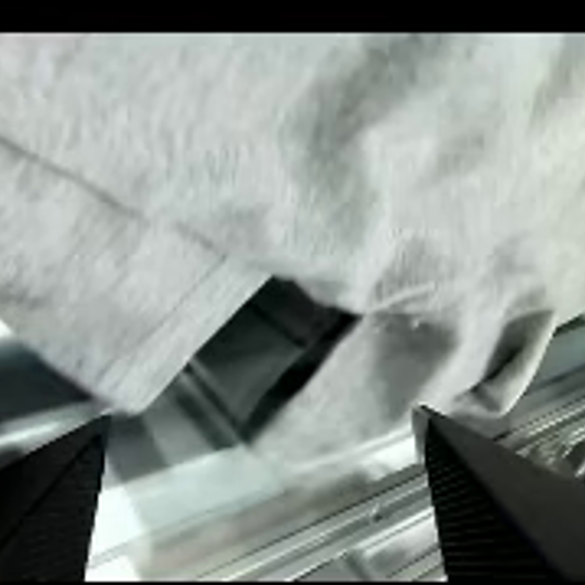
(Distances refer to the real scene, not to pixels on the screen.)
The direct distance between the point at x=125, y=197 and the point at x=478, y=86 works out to 3.4 inches.
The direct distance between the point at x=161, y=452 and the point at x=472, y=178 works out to 5.2 inches.
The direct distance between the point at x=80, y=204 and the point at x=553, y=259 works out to 8.4 inches.
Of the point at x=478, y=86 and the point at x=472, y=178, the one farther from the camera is the point at x=472, y=178.
